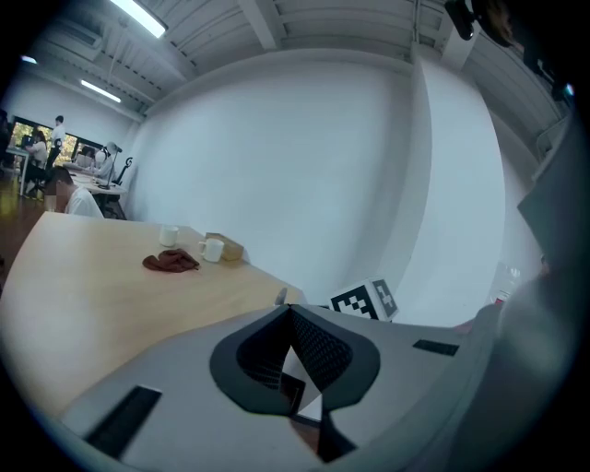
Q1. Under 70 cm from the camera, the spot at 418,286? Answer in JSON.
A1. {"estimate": true}

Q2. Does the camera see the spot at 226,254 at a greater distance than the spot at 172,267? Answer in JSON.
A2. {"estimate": true}

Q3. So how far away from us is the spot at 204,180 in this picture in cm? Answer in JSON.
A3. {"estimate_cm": 97.2}

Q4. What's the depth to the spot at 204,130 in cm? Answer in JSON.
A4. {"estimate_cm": 102.6}

